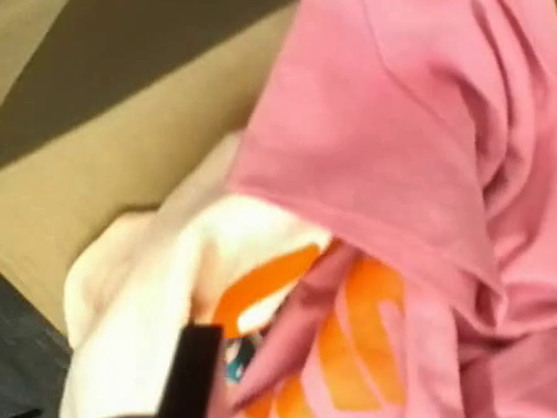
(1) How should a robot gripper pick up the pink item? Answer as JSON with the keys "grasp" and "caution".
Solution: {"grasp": "pinch a raised fold of the fabric and lift slowly", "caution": "avoid also catching the cream fabric beside it"}
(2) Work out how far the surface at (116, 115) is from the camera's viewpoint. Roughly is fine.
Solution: 38 cm or so.
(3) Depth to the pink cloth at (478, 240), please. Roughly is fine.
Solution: That's 31 cm.
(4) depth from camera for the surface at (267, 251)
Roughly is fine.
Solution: 34 cm.
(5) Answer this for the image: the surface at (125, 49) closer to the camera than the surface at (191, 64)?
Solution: No.
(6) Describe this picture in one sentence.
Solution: A blurry close-up shows crumpled pink and cream fabric with orange printed designs, lying against a tan surface with a dark shadow across it.
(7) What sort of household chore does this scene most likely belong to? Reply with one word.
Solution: Laundry
